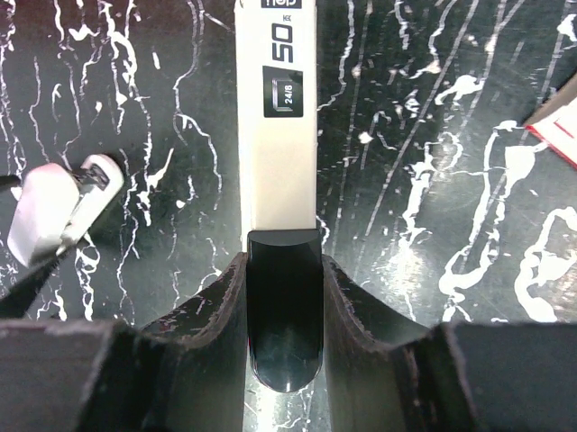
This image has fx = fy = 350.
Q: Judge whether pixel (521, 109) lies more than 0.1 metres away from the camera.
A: yes
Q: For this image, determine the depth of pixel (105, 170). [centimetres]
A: 24.7 centimetres
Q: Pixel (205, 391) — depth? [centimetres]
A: 6.8 centimetres
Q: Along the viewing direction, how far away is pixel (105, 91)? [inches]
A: 9.6 inches
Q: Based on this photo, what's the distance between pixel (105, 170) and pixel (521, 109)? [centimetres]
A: 25.8 centimetres
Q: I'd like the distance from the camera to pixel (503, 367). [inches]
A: 1.3 inches
